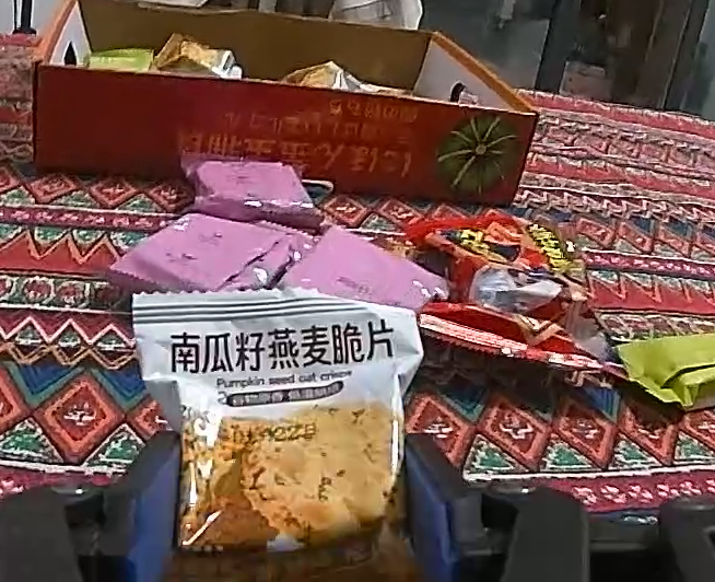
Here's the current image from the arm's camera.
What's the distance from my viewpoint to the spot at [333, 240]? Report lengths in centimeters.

Approximately 39.8 cm.

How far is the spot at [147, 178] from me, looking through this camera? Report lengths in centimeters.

Approximately 49.1 cm.

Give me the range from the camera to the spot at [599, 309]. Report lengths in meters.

Approximately 0.455 m.

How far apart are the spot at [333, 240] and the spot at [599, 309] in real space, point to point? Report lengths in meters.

Approximately 0.165 m.

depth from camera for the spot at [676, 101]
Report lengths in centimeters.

Approximately 254.8 cm.

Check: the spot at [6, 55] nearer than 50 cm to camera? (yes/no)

No.

